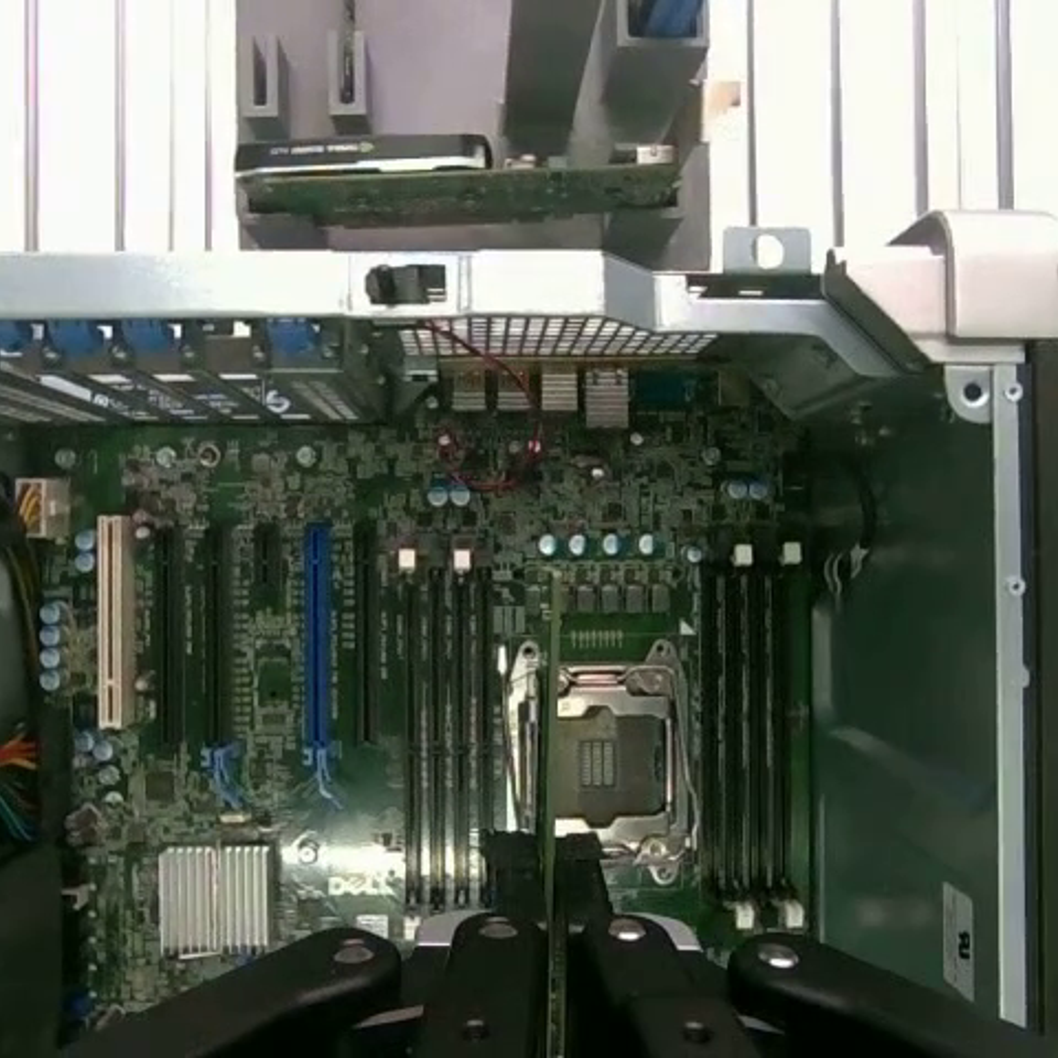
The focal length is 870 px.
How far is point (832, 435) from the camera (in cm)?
33.9
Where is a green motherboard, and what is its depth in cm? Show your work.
Location: (342, 596)
Endpoints: (75, 728), (808, 667)
Span in the image = sqrt((808 - 75)**2 + (728 - 667)**2) = 736 px
Real span ~ 30.8 cm
Depth = focal length * real span / span in the image = 870 * 30.8 / 736 = 36.4 cm
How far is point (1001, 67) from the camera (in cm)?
39.7
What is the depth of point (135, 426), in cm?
36.3
